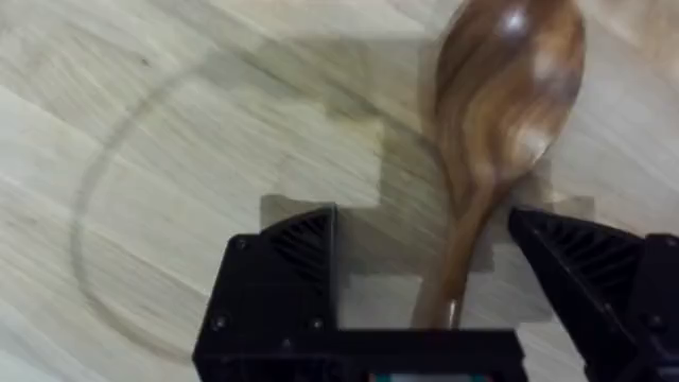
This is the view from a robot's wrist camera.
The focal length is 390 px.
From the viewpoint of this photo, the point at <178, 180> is 20.7 cm away.
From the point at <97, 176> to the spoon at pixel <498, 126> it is 20.9 cm.
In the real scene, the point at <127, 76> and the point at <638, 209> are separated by 27.9 cm, point to point.
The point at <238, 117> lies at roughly 20.3 cm from the camera.
